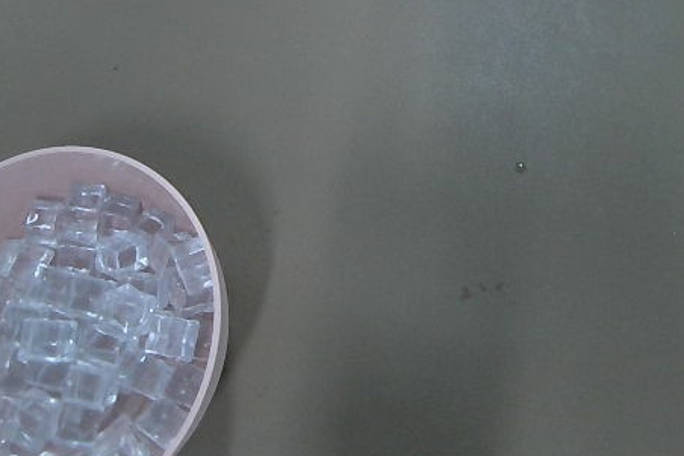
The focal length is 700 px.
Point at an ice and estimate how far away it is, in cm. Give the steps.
Position in the image: (171, 335)
Opposite edges: (147, 329), (195, 342)
Span in the image = √((195 - 147)² + (342 - 329)²) = 50 px
Physical span ≈ 2.9 cm
Distance from the camera = focal length × physical span / span in the image = 700 × 2.9 / 50 = 40.6 cm
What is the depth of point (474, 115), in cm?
46.7
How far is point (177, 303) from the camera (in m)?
0.403
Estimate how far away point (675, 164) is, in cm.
43.5
